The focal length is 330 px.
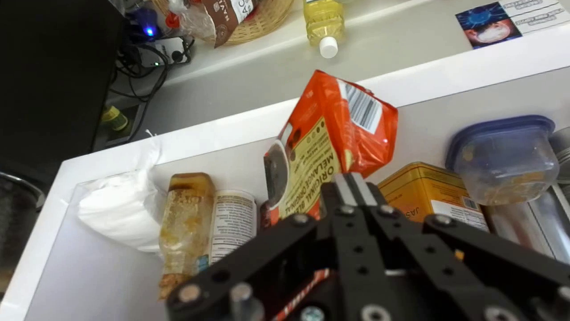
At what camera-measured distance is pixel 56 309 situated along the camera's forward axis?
296 mm

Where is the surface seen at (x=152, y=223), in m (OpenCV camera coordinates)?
(-0.138, 0.065, 0.341)

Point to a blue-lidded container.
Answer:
[502, 161]

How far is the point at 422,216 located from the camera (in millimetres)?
292

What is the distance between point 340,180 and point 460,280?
0.265ft

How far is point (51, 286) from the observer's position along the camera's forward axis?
0.30 m

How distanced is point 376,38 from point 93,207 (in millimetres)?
514

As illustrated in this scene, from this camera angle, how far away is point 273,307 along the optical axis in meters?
0.11

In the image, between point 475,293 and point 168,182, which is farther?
point 168,182

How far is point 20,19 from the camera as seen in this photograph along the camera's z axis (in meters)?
0.37

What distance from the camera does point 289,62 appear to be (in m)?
0.63

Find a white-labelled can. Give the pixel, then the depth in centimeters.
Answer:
[233,221], 34.2 centimeters

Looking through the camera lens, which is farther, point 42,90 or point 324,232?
point 42,90

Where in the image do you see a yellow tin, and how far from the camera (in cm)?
(423, 195), 30.0 cm

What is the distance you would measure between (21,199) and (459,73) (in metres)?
0.45

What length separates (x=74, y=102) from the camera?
0.42m

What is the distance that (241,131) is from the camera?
301mm

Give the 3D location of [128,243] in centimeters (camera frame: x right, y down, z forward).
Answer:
(-18.1, 9.5, 38.0)

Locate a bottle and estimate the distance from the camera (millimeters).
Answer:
(184,222), 305 millimeters

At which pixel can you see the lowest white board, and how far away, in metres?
[213,129], 0.315 metres

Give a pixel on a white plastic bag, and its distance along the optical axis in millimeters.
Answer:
[124,210], 325 millimeters

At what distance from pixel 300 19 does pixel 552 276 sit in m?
0.66
